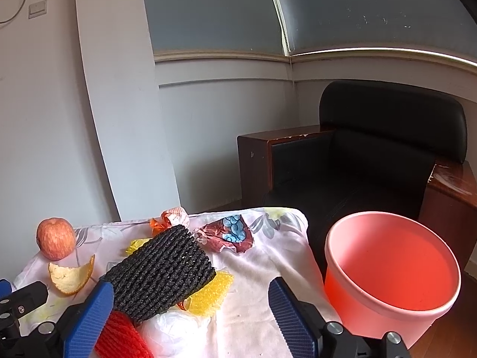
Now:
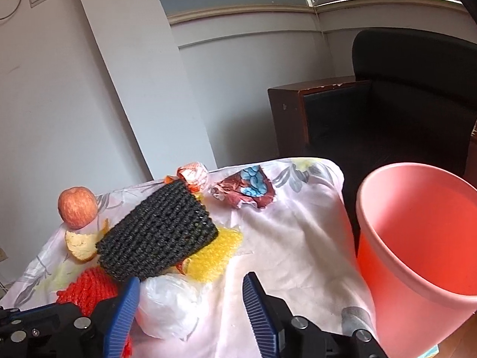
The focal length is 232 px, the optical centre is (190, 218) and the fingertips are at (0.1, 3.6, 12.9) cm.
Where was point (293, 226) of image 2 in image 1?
[270, 269]
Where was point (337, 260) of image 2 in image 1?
[311, 296]
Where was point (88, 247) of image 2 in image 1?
[71, 281]
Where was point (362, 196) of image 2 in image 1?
[330, 240]
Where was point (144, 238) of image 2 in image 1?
[154, 278]
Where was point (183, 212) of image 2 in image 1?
[187, 256]
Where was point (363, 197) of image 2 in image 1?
[330, 241]
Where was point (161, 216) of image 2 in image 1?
[168, 259]
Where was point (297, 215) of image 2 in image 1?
[274, 260]
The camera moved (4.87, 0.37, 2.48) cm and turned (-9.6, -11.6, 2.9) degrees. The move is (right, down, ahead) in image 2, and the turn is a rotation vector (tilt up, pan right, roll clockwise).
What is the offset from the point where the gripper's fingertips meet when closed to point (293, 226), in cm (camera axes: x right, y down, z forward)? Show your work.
Same point in image 1: (270, 269)
Lens distortion: small
With the camera's turn undone = (270, 269) rotated by (9.6, 11.6, -2.9) degrees = (327, 227)
Parallax in x = 327 - 293 = 34 px
Pixels from centre = 327 - 190 = 137 px
Depth = (focal length · move right - pixels from centre · move ahead) / parallax = (232 · 4.87 - 137 · 2.48) / 34 = (1129.84 - 339.76) / 34 = 790.08 / 34 = 23.2 cm
Right of the camera ≈ 11.0 cm
Down from the camera ≈ 0.9 cm
From the fingertips = (right, down, depth) - fingertips = (11.0, 0.9, 23.2) - (0.1, 3.6, 12.9) = (10.9, -2.7, 10.3) cm
Is that point where the fingertips would close? no
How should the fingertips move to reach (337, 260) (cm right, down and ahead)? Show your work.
Same point in image 1: (311, 296)
Lens distortion: noticeable, but triangulation still works here
With the camera's turn undone = (311, 296) rotated by (9.6, 11.6, -2.9) degrees = (375, 254)
Parallax in x = 375 - 337 = 38 px
Pixels from centre = 375 - 190 = 185 px
Depth = (focal length · move right - pixels from centre · move ahead) / parallax = (232 · 4.87 - 185 · 2.48) / 38 = (1129.84 - 458.8) / 38 = 671.04 / 38 = 17.7 cm
Right of the camera ≈ 13.3 cm
Down from the camera ≈ 3.8 cm
From the fingertips = (right, down, depth) - fingertips = (13.3, 3.8, 17.7) - (0.1, 3.6, 12.9) = (13.2, 0.2, 4.8) cm
Is that point where the fingertips would close? no
